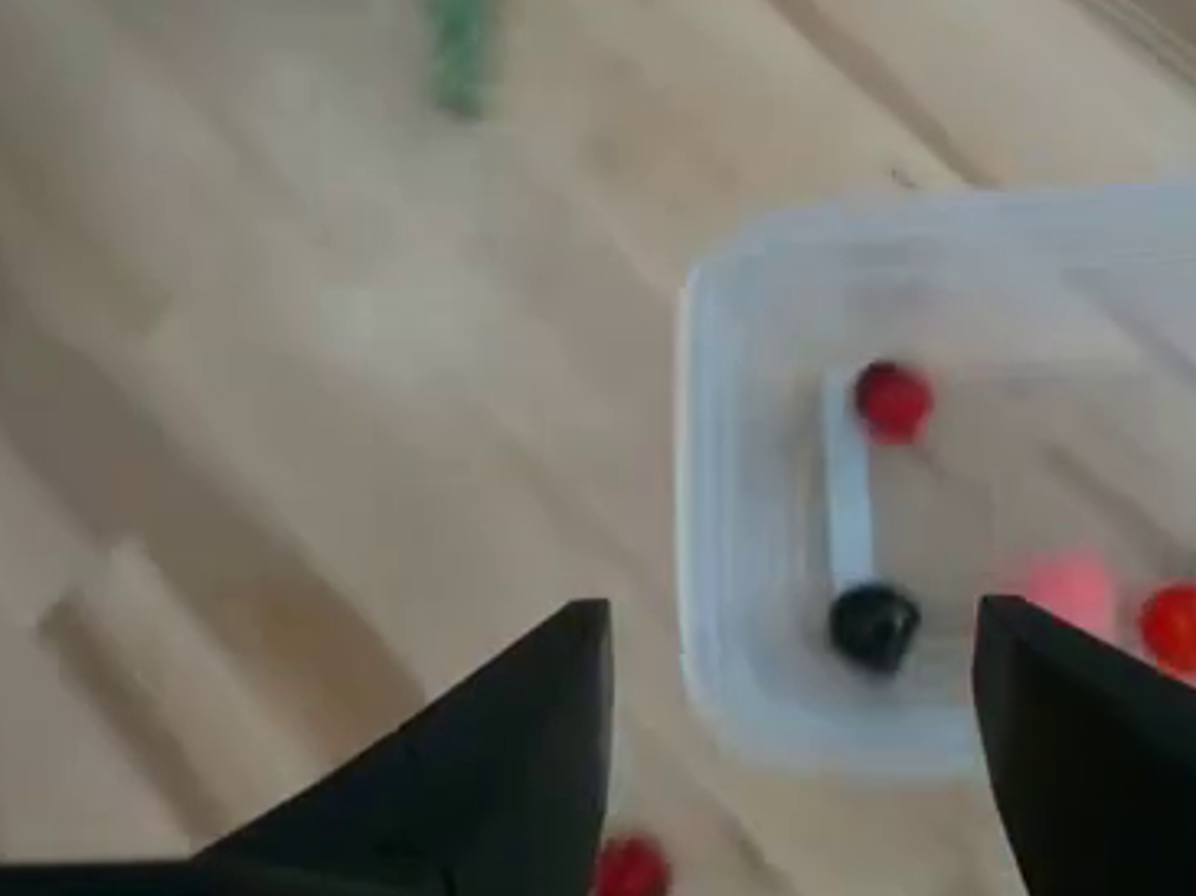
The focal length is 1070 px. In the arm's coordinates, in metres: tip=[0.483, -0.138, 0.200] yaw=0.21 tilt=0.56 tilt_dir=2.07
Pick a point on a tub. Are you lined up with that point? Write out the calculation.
Tub: at (1119, 475)
Where the gripper would land: (867, 646)
Error right in the image ≈ 0.072 m
Error up in the image ≈ 0.048 m
Image right, in the arm's axes = (cos(yaw), sin(yaw)) = (cos(0.21), sin(0.21)) = (0.978, 0.208)
Image up, in the arm's axes = (-sin(yaw), cos(yaw)) = (-0.208, 0.978)
Move = error right · image right + error up · image up = 0.072 · (0.978, 0.208) + 0.048 · (-0.208, 0.978) = (0.060, 0.062) m
New position = tip + move = (0.483, -0.138) + (0.060, 0.062) = (0.543, -0.076) m
Length of the move = √(0.060² + 0.062²) = 0.086 m
Lined up (within 0.02 m)? 0.086 ≥ 0.02, so no
